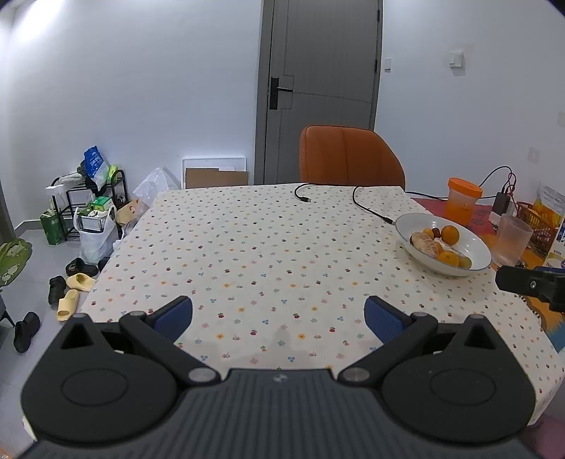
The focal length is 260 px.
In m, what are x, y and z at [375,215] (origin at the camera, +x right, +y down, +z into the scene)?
(0.216, -0.047, 0.564)

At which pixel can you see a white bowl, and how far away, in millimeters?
(476,254), 405 millimeters

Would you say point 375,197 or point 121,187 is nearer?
point 375,197

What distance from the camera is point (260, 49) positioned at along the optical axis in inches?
56.47

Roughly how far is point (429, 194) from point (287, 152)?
101.7 centimetres

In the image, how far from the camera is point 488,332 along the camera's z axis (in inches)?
2.62

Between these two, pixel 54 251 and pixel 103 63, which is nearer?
pixel 103 63

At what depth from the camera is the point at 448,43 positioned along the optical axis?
33.81 inches

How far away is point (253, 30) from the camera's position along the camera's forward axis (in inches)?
53.68

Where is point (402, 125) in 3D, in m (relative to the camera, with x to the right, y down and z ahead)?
(0.785, -0.706, 1.452)

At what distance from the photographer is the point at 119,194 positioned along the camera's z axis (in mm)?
1725

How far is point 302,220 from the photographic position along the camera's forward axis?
52.3 centimetres

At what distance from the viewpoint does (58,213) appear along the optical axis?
1.521 m

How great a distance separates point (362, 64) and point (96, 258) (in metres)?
2.330

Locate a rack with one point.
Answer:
(72, 210)

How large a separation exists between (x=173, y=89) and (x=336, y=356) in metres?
1.845

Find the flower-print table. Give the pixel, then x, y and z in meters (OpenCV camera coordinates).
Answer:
(265,247), at (-0.023, 0.019, 0.431)

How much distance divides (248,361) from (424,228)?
0.425m

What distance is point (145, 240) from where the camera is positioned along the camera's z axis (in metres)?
0.424

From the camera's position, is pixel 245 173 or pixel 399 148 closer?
pixel 399 148
